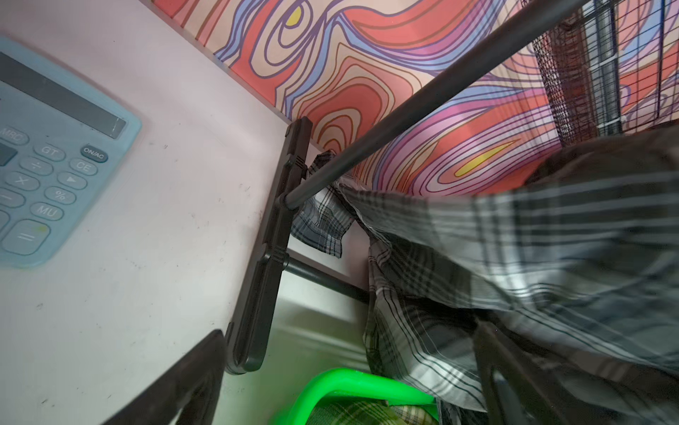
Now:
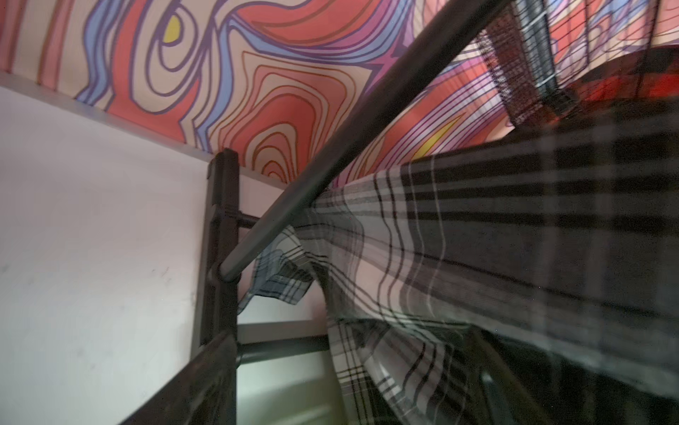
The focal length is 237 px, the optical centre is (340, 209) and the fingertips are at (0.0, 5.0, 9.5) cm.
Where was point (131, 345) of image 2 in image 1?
[220, 225]
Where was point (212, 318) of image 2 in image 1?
[274, 230]
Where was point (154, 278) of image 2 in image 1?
[240, 190]
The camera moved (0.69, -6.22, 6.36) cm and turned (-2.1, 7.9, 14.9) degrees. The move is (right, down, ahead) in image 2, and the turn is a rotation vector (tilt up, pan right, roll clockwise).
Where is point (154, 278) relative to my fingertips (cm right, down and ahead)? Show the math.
Match in image 1: (240, 190)
Lens distortion: small, but non-square pixels can throw off triangulation
Depth by eye ~ 25.1 cm
Right of the camera ~ -19.7 cm
Down from the camera ~ 6.9 cm
From the fingertips = (right, down, depth) - fingertips = (-19.7, 6.9, 25.1) - (0.0, 5.0, 9.5) = (-19.7, 1.9, 15.6) cm
Is that point where the fingertips would close? no
